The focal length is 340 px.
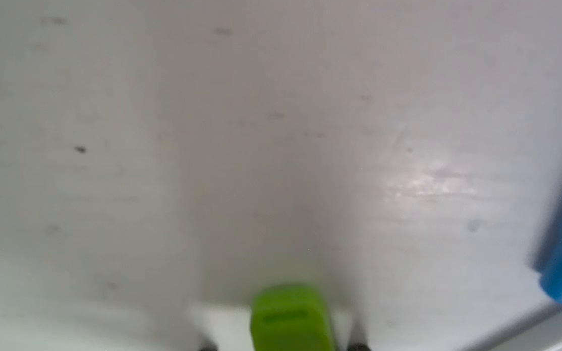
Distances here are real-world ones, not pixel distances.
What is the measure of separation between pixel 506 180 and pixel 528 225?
14mm

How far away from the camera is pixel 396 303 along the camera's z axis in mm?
82

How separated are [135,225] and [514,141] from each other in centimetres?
7.4

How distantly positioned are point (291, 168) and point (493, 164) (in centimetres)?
3.7

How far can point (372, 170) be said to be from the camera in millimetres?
63

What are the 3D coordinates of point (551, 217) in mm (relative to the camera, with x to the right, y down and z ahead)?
(56, 8, 69)

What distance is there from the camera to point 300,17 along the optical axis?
0.164 ft

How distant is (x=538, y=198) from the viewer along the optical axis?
0.218 feet

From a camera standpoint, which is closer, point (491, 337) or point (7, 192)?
point (7, 192)

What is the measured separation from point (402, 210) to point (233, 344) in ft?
0.185

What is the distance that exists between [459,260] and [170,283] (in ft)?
0.216

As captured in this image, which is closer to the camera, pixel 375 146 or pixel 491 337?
pixel 375 146

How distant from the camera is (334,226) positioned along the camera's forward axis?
7.0 centimetres

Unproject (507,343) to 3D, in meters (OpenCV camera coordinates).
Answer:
(0.059, 0.041, 0.088)

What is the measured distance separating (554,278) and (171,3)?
0.088m

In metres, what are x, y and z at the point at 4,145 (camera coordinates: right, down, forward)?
(-0.050, -0.005, 0.062)

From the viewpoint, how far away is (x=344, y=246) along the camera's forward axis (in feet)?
0.240

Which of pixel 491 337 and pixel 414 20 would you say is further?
pixel 491 337

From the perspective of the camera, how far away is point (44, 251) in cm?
7.5

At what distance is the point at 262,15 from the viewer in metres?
0.050

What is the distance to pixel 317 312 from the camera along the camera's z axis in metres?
0.077
